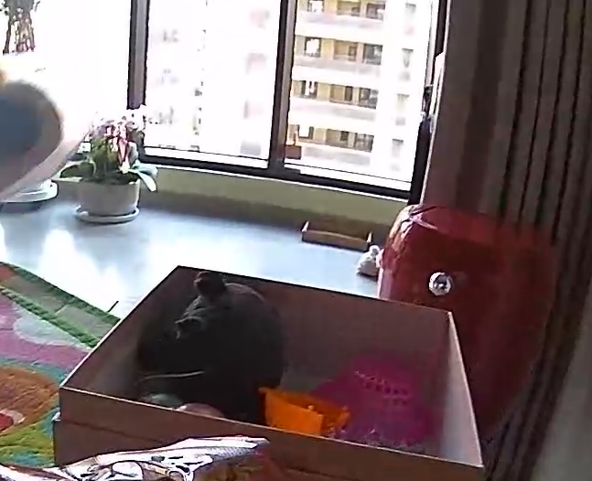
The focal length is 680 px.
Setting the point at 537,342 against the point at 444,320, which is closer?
the point at 444,320

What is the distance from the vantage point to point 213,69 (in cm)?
310.5

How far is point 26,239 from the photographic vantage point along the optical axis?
2.499 metres

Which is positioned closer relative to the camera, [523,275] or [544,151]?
[523,275]

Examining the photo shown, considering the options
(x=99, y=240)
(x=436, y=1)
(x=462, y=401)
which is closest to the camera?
(x=462, y=401)

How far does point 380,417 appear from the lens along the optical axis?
1.280ft

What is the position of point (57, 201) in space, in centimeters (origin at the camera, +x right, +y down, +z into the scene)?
(-108.4, -20.1, 301.7)

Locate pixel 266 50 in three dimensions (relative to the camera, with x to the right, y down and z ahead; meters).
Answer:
(-0.107, -0.868, 3.041)

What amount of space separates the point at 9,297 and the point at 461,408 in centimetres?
39.4

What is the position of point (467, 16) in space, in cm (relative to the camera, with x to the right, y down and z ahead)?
(30.3, -39.2, 111.7)

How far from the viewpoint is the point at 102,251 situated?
2440 millimetres

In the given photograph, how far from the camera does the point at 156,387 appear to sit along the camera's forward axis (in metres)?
0.382

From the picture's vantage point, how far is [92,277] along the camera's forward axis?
2.188 m

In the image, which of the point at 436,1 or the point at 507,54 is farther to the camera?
the point at 436,1

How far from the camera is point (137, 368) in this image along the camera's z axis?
405 mm

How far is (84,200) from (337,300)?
8.290 ft

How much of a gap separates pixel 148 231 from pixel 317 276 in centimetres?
73.8

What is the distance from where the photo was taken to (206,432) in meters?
0.289

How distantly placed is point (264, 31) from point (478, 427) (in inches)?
95.88

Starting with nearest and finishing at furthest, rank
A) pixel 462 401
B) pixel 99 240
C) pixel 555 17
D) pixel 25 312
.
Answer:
1. pixel 462 401
2. pixel 25 312
3. pixel 555 17
4. pixel 99 240

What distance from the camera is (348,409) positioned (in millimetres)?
397

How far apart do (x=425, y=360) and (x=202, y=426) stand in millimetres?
207

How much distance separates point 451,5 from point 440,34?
1800 mm
